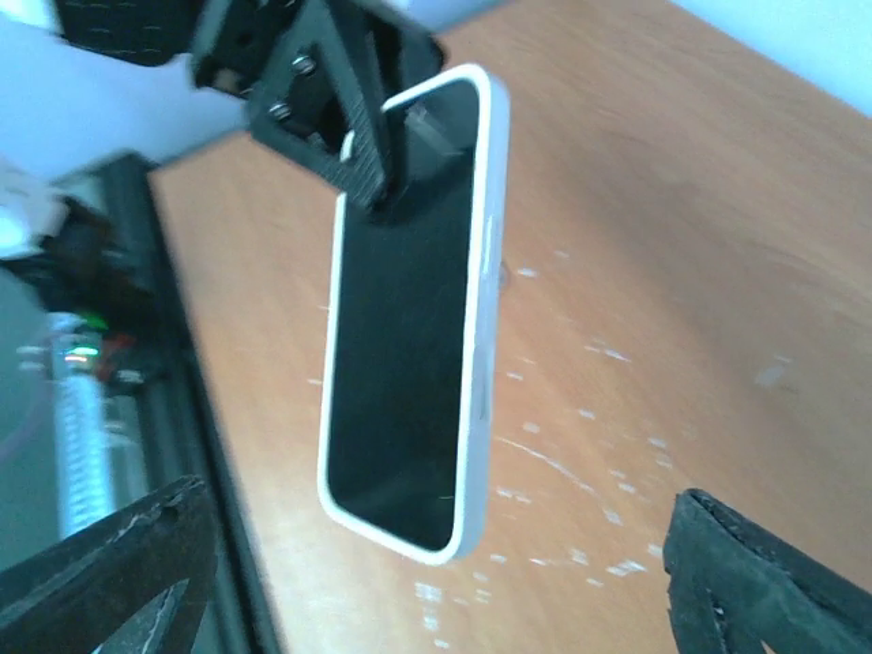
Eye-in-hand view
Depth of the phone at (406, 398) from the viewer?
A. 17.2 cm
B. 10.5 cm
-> A.
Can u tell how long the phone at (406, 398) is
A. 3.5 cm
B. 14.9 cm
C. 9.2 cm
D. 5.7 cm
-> B.
